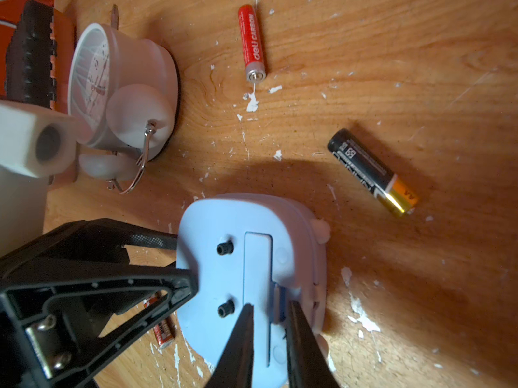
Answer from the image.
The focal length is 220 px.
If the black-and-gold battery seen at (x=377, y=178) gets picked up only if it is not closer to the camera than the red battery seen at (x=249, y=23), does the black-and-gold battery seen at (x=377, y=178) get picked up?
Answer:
no
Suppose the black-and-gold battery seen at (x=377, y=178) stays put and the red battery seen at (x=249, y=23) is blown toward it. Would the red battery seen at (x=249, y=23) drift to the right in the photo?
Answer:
yes
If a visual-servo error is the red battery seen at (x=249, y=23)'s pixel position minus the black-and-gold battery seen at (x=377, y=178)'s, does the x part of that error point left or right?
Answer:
left
